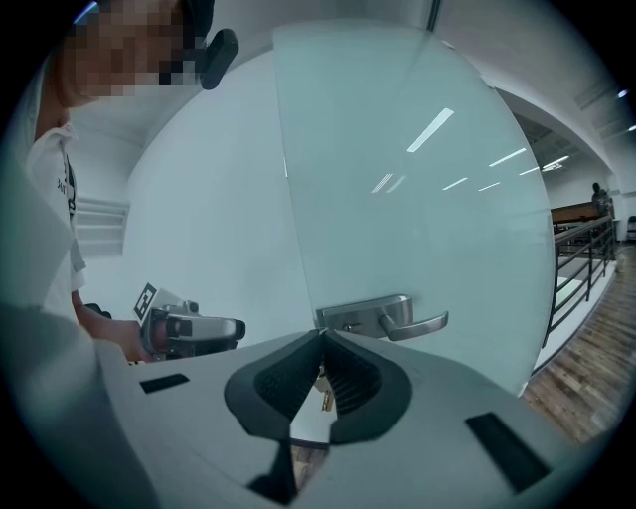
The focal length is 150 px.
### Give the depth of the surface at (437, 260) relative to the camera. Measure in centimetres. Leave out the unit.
24.6

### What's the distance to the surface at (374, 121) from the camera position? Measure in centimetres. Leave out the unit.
25.3

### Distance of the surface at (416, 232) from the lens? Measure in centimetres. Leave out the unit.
24.7

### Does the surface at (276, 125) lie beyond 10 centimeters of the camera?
yes

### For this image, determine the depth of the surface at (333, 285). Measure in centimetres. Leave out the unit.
26.2

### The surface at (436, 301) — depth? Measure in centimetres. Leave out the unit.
24.7

